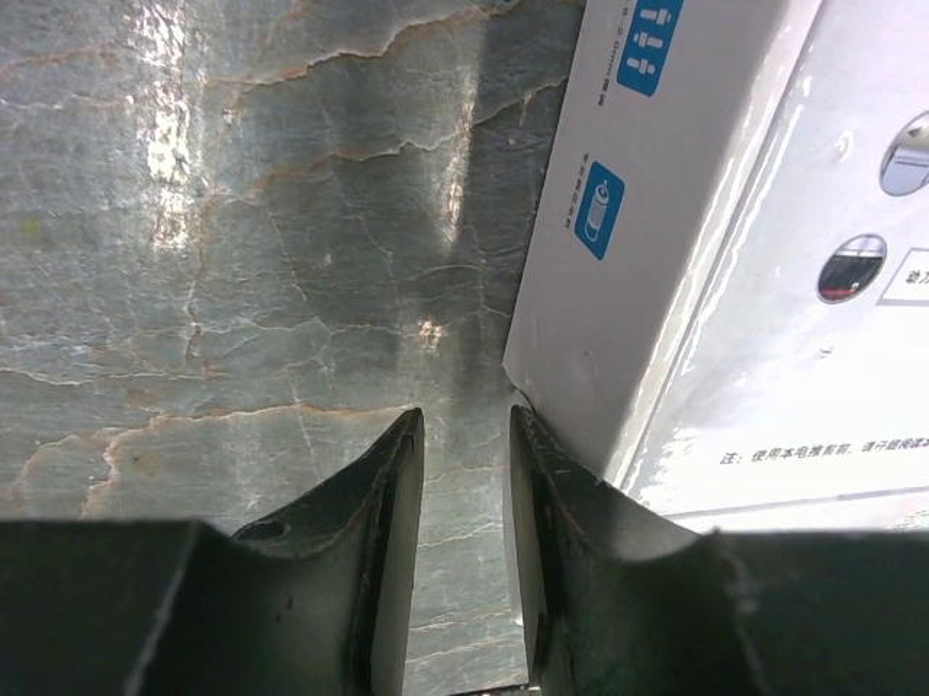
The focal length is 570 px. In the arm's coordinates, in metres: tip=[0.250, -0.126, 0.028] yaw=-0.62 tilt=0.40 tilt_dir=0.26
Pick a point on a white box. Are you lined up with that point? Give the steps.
White box: pixel (698, 344)
Where the gripper would land: (448, 377)
Gap right in the image ≈ 0.031 m
Gap up in the image ≈ 0.044 m
Image right, in the arm's axes = (cos(yaw), sin(yaw)) = (cos(-0.62), sin(-0.62)) = (0.814, -0.581)
Image up, in the arm's axes = (-sin(yaw), cos(yaw)) = (0.581, 0.814)
Move = gap right × image right + gap up × image up = 0.031 × (0.814, -0.581) + 0.044 × (0.581, 0.814) = (0.051, 0.018) m
Target = tip + move = (0.250, -0.126) + (0.051, 0.018) = (0.301, -0.108) m
Distance to move = √(0.051² + 0.018²) = 0.054 m
Lined up (within 0.02 m)? 0.054 ≥ 0.02, so no
